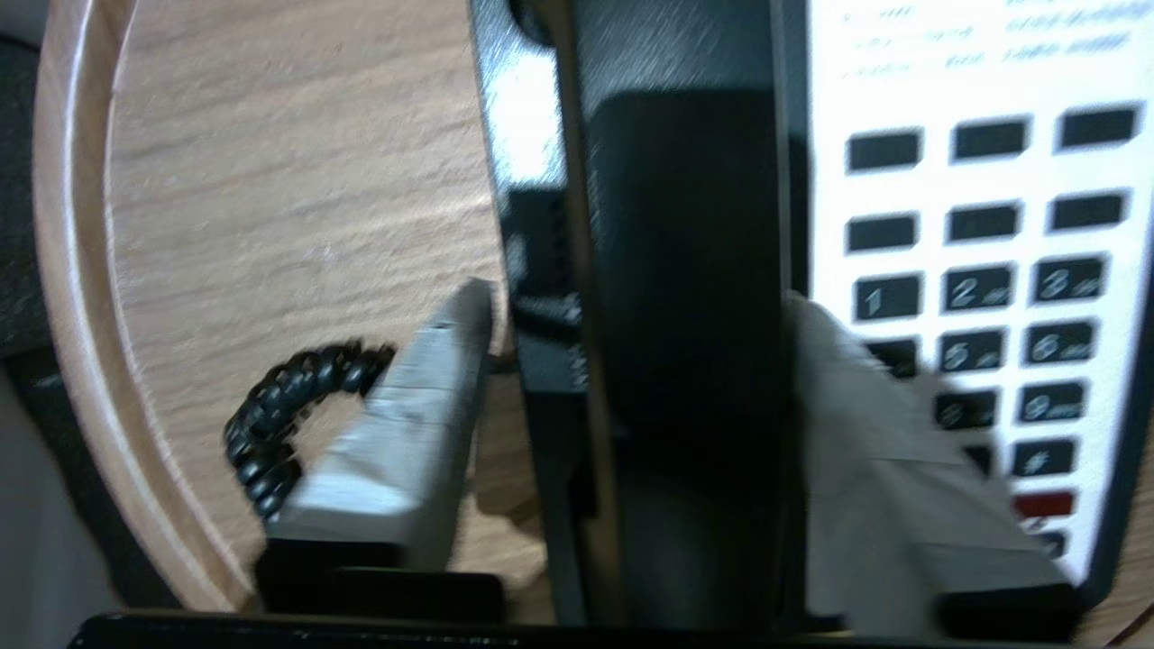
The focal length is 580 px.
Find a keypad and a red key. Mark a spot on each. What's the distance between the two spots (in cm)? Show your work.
Keypad: at (1067, 278), depth ≈ 12.6 cm
Red key: at (1051, 503), depth ≈ 14.3 cm
Offset across the image ≈ 5.5 cm
Depth offset = 14.3 − 12.6 = 1.7 cm
Distance = √(offset across the image² + depth offset²) = √(5.5² + 1.7²) = 5.8 cm
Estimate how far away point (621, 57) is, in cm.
9.6
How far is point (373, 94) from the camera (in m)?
0.169
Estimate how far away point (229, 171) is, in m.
0.173
